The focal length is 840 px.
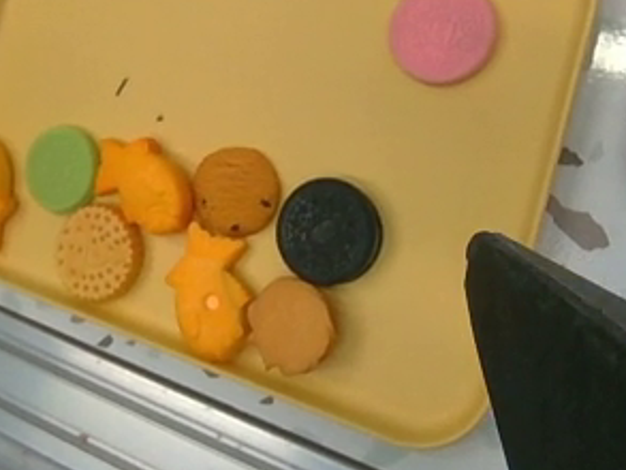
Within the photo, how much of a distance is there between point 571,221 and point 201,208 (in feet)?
0.52

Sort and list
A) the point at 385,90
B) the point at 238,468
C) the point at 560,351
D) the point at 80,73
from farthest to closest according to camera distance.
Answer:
the point at 80,73
the point at 238,468
the point at 385,90
the point at 560,351

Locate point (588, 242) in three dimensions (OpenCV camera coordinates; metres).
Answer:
(0.107, 0.002, 0.341)

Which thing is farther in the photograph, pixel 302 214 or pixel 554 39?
pixel 302 214

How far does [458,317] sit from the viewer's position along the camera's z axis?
35.6 cm

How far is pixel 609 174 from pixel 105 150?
229 millimetres

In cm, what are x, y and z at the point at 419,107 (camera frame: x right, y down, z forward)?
(4.5, -5.4, 36.0)

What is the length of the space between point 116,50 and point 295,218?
0.442ft

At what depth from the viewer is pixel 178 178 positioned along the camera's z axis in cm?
38.7

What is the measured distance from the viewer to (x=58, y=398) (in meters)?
0.43

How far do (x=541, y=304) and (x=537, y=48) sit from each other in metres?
0.24

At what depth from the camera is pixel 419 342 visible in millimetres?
362

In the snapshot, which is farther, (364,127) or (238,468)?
(238,468)

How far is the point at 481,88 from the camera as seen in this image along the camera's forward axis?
1.148 feet

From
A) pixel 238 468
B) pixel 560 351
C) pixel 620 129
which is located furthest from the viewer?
pixel 238 468

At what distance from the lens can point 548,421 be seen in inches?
4.66

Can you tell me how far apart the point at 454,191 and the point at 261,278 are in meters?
0.10

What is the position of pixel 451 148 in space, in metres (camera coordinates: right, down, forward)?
(0.057, -0.036, 0.355)

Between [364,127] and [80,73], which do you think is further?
[80,73]

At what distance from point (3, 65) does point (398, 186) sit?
23.0 centimetres

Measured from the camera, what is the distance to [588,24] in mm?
327

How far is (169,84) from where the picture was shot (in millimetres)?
403

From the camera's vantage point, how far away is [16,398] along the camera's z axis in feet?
1.44
